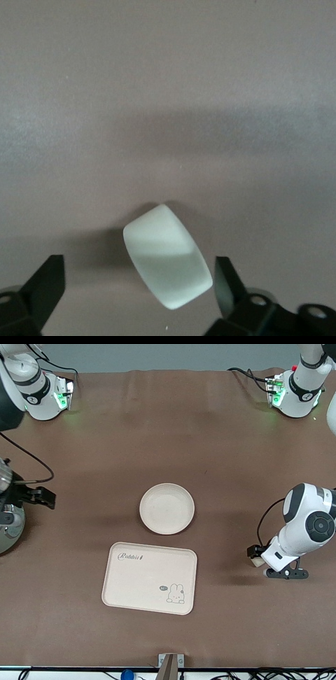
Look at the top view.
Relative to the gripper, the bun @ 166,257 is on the right.
